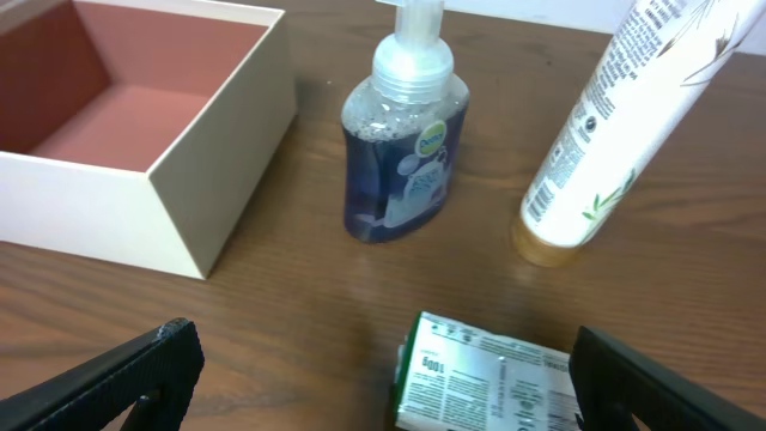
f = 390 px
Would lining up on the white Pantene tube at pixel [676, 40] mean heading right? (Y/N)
Y
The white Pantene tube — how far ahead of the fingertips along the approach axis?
92 millimeters
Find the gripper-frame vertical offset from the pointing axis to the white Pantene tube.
up by 71 millimeters
